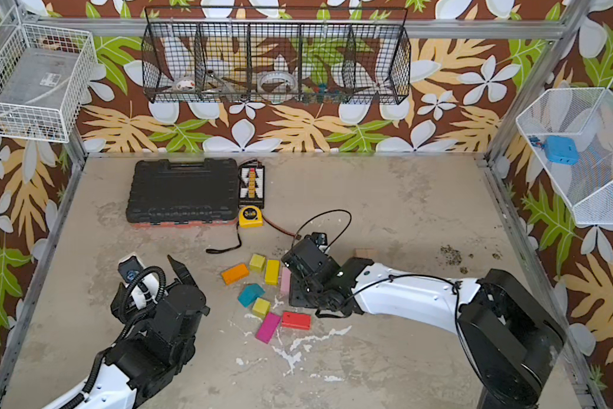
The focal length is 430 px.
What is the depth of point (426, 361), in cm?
87.0
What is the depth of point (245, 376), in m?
0.853
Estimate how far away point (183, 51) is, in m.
0.984
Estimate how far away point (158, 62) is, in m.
0.992
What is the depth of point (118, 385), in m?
0.560
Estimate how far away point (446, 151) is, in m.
1.269
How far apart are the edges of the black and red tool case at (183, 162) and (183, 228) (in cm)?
19.7
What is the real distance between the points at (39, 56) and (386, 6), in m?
0.753
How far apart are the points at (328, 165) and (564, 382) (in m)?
0.714
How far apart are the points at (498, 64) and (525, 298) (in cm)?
74.3
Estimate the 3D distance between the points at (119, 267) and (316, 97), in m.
0.556
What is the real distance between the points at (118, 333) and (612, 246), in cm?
91.9
